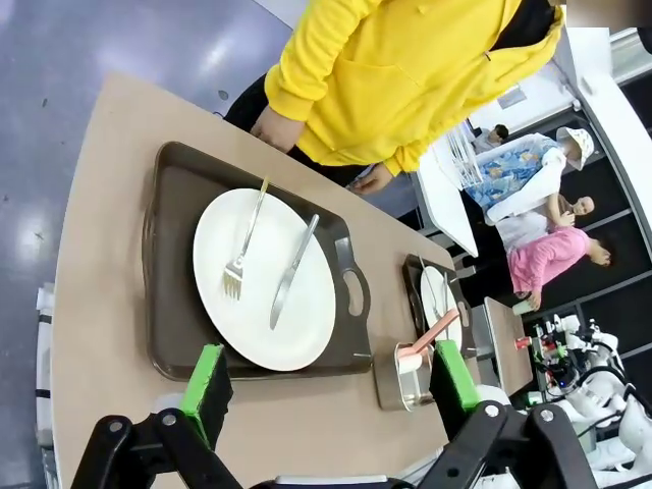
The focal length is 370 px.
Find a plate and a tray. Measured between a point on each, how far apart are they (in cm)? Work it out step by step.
Plate: at (286, 348), depth ~ 47.1 cm
Tray: at (191, 177), depth ~ 46.0 cm
Offset across the image ~ 25.8 cm
Depth offset = 47.1 - 46.0 = 1.1 cm
Total distance = sqrt(offset across the image**2 + depth offset**2) = sqrt(25.8**2 + 1.1**2) = 25.8 cm
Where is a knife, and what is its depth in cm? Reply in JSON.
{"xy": [283, 287], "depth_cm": 51.2}
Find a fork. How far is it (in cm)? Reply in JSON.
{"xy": [231, 277], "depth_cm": 44.9}
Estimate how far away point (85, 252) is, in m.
0.319
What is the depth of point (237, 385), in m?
0.411
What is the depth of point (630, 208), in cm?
364.2
